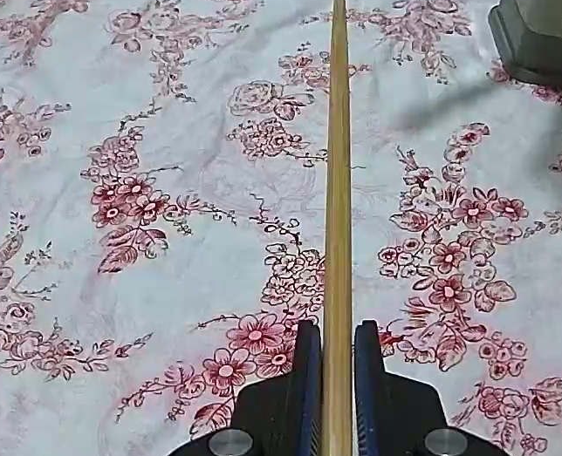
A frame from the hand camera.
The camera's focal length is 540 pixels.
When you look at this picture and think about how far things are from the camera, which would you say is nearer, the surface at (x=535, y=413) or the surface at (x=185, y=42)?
the surface at (x=535, y=413)
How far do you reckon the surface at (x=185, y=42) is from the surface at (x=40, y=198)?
0.089 meters
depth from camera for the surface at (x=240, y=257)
0.145 meters
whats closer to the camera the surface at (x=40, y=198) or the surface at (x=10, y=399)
the surface at (x=10, y=399)
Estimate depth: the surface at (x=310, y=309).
0.136 meters
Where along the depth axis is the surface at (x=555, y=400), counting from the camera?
0.119 meters
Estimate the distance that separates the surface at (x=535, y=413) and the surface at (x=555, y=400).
0.007 meters
